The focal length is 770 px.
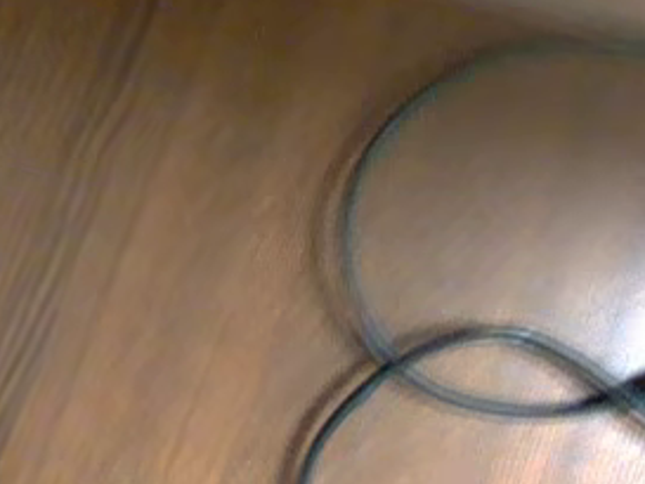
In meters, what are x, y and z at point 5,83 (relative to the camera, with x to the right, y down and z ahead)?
(-0.157, -0.078, 0.368)

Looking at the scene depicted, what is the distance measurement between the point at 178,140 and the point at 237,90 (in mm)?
36

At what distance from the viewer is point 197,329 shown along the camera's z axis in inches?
13.85

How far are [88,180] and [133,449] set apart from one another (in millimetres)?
130

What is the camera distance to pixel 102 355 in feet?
1.153

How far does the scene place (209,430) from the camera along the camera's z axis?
346 millimetres

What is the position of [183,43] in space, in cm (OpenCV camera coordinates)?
(-6.8, -9.5, 36.8)

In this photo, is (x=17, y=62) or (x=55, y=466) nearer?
(x=55, y=466)

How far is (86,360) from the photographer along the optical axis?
1.152 feet

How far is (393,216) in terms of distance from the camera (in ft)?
1.167

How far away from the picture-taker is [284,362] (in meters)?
0.349

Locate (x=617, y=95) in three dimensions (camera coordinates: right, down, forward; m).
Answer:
(0.130, -0.065, 0.359)

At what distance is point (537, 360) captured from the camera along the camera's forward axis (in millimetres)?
347

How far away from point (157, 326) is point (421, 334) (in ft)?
0.398

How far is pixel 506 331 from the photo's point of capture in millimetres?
349

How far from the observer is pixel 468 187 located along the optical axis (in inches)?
14.03

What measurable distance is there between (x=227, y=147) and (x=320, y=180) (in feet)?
0.152

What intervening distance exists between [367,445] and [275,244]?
10.0 cm

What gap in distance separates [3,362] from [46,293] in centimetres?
3.9
